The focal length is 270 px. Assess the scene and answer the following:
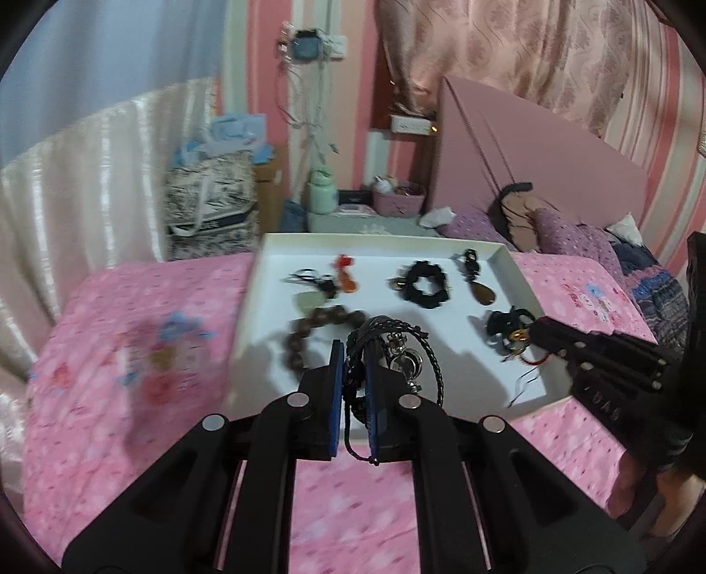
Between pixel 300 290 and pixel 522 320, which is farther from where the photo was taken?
pixel 300 290

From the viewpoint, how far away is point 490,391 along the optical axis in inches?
9.02

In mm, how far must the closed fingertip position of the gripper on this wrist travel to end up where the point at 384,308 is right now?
168

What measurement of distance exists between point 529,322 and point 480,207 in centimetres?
87.7

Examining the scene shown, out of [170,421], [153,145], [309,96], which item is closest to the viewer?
[170,421]

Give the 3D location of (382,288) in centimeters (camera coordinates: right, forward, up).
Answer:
(3.4, 31.6, -0.8)

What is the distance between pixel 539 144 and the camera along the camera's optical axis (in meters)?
0.863

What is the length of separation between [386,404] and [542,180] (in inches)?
51.78

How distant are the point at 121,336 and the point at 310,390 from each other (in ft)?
0.935

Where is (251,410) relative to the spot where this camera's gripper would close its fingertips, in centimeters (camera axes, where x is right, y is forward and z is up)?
(-8.6, 7.2, -7.5)

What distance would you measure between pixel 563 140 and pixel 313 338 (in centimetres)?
138.7

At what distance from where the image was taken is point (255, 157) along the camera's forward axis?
2.364 ft

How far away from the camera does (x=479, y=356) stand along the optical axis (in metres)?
0.258

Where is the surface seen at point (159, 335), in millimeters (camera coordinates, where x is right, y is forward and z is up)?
(-193, 218, -54)

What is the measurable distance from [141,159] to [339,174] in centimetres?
77.1

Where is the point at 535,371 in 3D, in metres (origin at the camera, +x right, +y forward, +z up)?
(0.205, 0.245, -0.101)

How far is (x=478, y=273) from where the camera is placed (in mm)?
333

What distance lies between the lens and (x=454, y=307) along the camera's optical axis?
0.303 meters

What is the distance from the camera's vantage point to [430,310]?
0.298 meters

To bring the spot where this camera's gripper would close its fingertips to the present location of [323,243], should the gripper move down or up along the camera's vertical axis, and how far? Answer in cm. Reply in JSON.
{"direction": "up", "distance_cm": 8.2}

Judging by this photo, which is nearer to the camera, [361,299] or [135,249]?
[361,299]

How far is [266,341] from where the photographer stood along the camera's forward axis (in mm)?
254

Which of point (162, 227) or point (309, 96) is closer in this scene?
point (162, 227)

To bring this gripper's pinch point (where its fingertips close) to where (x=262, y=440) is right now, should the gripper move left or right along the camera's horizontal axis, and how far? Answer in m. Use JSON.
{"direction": "left", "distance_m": 0.022}

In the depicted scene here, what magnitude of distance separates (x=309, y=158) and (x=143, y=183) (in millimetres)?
684

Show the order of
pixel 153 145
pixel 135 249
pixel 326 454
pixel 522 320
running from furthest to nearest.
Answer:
pixel 135 249 > pixel 153 145 > pixel 522 320 > pixel 326 454

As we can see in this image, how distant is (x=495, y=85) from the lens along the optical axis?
0.765 meters
